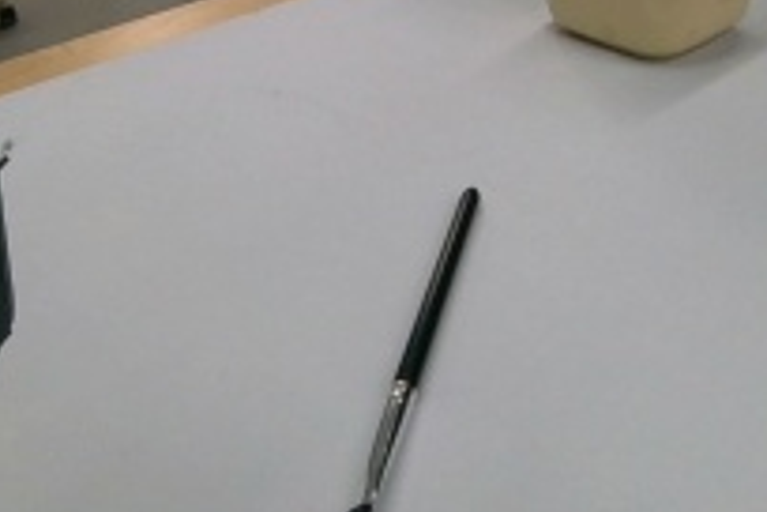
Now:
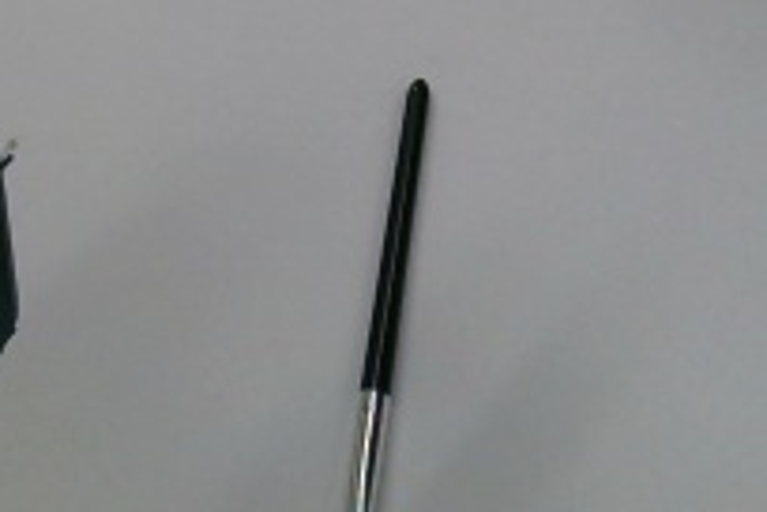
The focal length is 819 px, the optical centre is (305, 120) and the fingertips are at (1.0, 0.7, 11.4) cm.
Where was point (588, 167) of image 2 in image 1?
[609, 267]
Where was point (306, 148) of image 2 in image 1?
[368, 224]
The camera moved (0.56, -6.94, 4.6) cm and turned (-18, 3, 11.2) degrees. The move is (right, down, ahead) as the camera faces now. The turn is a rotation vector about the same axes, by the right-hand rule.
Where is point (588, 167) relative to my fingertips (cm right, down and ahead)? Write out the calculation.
Same point in image 1: (609, 267)
Lens distortion: small
Corrected for the turn = (609, 267) rotated by (18, -3, -11.2) degrees = (560, -48)
Shift in y = -48 - 167 = -215 px
Pixels from centre = -48 - 120 = -168 px
Depth = (focal length * move down - pixels from centre * move ahead) / shift = (819 * (-6.94) - (-168) * 4.6) / (-215) = (-5683.86 - (-772.8)) / (-215) = -4911.06 / (-215) = 22.8 cm
Right of the camera = (x - centre x) * depth / focal length = (588 - 305) * 22.8 / 819 = 7.9 cm
Down from the camera = (y - centre y) * depth / focal length = (167 - 120) * 22.8 / 819 = 1.3 cm
From the fingertips = (right, down, depth) - fingertips = (7.9, 1.3, 22.8) - (1.0, 0.7, 11.4) = (6.9, 0.6, 11.4) cm
Would closing now pinch that exact spot? no
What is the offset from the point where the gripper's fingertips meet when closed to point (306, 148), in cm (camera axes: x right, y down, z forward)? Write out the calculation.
Same point in image 1: (368, 224)
Lens distortion: small
Corrected for the turn = (368, 224) rotated by (18, -3, -11.2) degrees = (319, -44)
Shift in y = -44 - 148 = -192 px
Pixels from centre = -44 - 120 = -164 px
Depth = (focal length * move down - pixels from centre * move ahead) / shift = (819 * (-6.94) - (-164) * 4.6) / (-192) = (-5683.86 - (-754.4)) / (-192) = -4929.46 / (-192) = 25.7 cm
Right of the camera = (x - centre x) * depth / focal length = (306 - 305) * 25.7 / 819 = 0.0 cm
Down from the camera = (y - centre y) * depth / focal length = (148 - 120) * 25.7 / 819 = 0.9 cm
From the fingertips = (right, down, depth) - fingertips = (0.0, 0.9, 25.7) - (1.0, 0.7, 11.4) = (-1.0, 0.2, 14.3) cm
Would closing now pinch that exact spot? no
